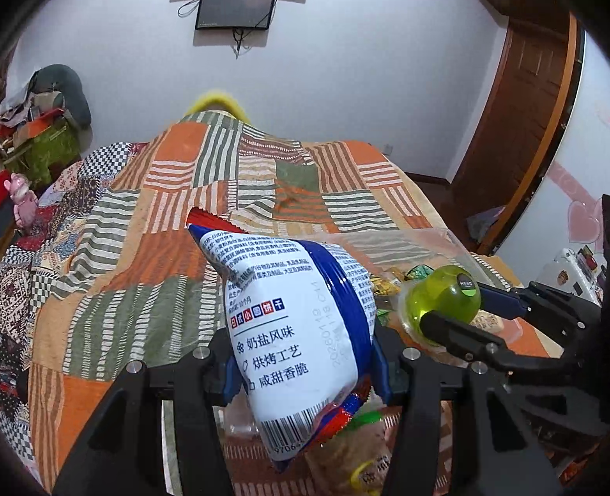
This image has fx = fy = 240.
[request] Tell me the distance from the viewpoint to point (294, 378).
[reply] 65 millimeters.
[request] Tell me the distance from the viewpoint to point (341, 114).
[reply] 1414 millimeters.
[request] Tell me the distance from the viewpoint to point (458, 70).
[reply] 1212 millimeters.
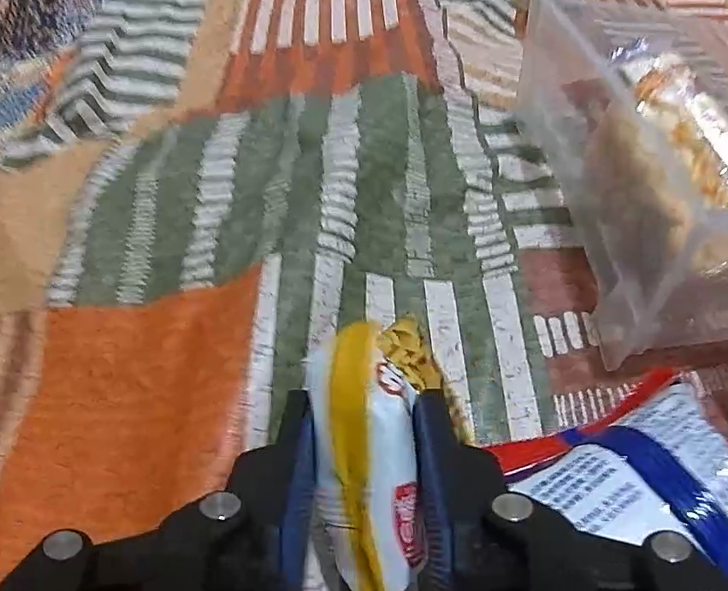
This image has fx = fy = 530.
[request] Tell me the distance from the viewpoint to point (168, 75).
[reply] 380 millimeters.
[request] Tell me the distance from the viewpoint to point (1, 574).
[reply] 132 millimeters.
[request] Tell me the distance from the viewpoint to point (400, 517).
[reply] 106 millimeters.
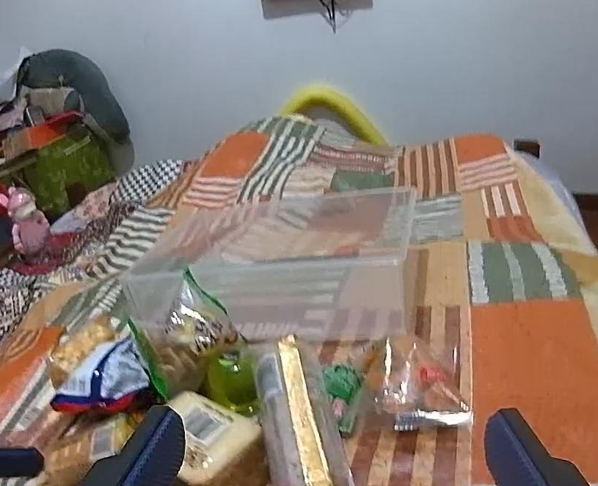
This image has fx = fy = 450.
[request] Tell me the distance from the viewpoint to point (20, 402).
[reply] 382 millimeters.
[request] Tell me the distance from the viewpoint to point (363, 31).
[reply] 1581 millimeters.
[request] Tell me the distance from the viewpoint to point (434, 269).
[reply] 423 millimeters.
